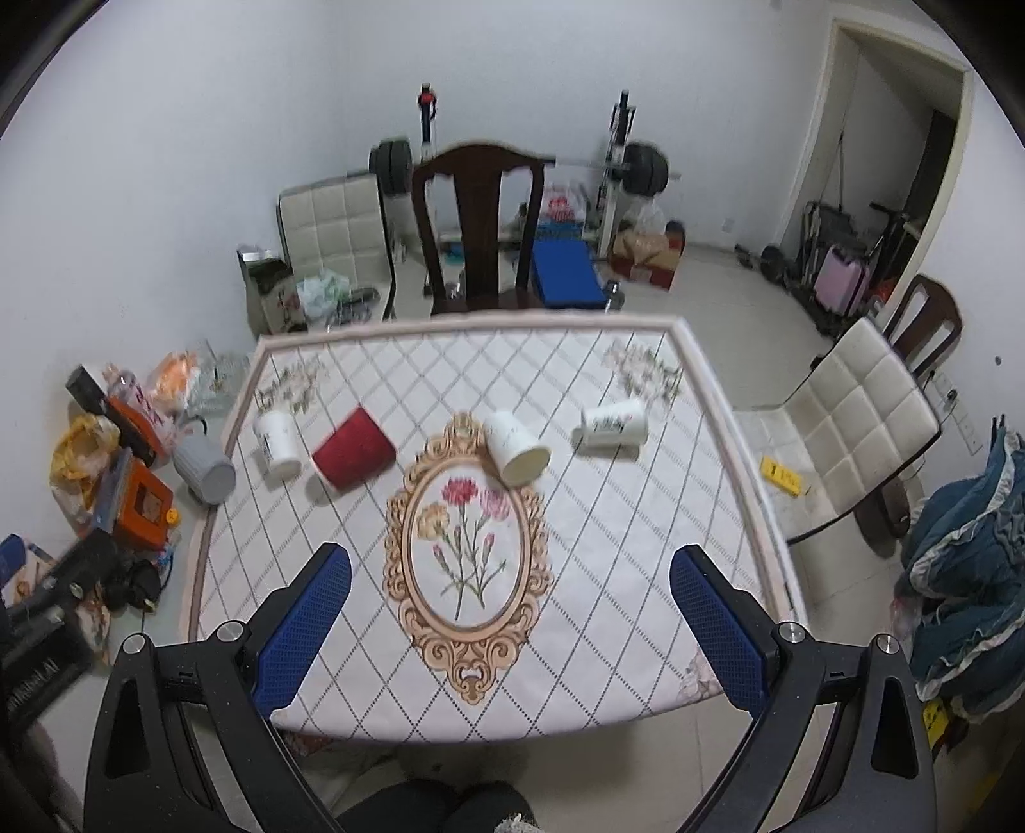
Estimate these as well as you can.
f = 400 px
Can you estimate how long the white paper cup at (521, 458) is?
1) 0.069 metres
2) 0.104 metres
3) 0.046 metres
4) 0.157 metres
2
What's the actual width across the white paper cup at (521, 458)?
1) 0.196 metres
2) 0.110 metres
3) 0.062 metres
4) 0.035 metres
3
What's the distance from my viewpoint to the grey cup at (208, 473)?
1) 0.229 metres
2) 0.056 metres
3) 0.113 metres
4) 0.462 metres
4
